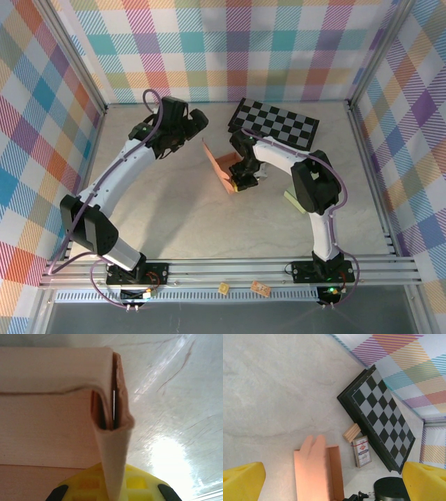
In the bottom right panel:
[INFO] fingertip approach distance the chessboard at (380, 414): 34.0 cm
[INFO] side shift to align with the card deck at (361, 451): right by 8.8 cm
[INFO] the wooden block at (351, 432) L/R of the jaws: right
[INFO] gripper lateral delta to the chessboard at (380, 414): right by 15.6 cm
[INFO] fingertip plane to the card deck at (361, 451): 26.2 cm
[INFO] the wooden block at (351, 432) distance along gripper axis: 27.9 cm
